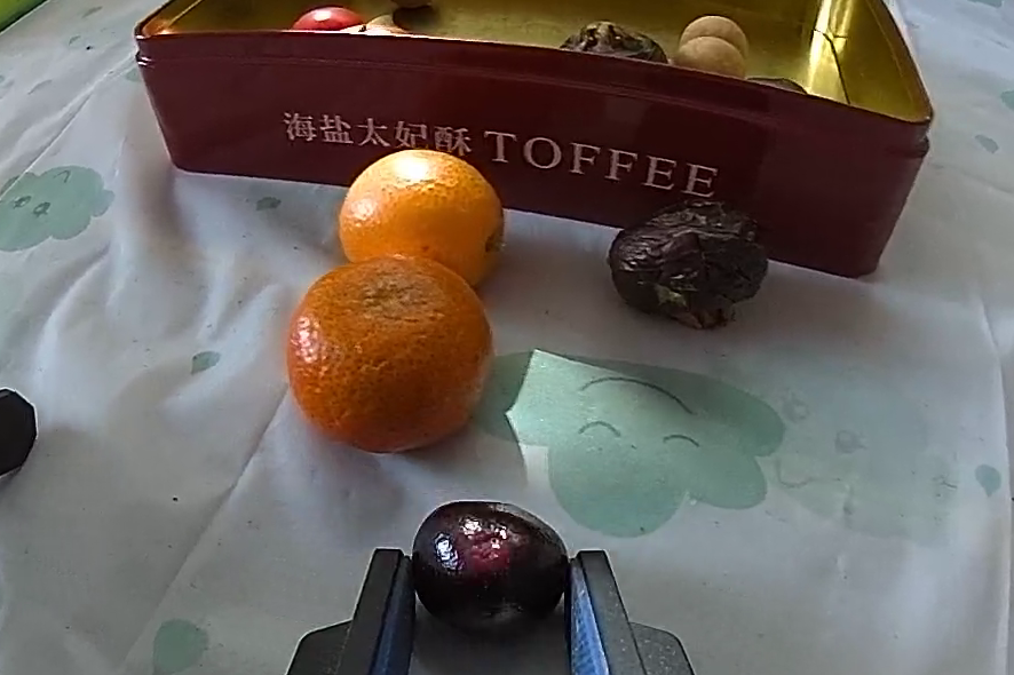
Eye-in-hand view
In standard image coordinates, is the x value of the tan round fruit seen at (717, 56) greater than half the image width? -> yes
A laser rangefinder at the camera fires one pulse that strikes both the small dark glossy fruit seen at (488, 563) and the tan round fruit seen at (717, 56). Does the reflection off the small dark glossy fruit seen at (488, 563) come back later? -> no
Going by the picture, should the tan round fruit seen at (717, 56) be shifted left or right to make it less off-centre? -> left
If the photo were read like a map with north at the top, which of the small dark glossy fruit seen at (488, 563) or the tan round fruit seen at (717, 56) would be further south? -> the small dark glossy fruit
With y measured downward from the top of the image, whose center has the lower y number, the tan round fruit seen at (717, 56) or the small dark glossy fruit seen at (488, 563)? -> the tan round fruit
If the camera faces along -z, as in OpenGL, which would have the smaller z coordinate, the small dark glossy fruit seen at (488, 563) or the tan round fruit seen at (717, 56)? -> the tan round fruit
